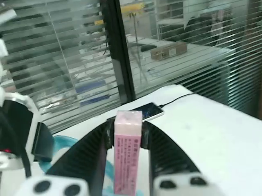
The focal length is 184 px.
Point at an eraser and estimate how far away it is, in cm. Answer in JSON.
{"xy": [127, 159], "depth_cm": 13.3}
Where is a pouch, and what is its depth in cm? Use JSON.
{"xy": [62, 143], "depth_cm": 20.4}
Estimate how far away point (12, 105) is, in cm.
12.1
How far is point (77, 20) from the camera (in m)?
0.575
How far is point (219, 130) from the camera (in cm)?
46.8
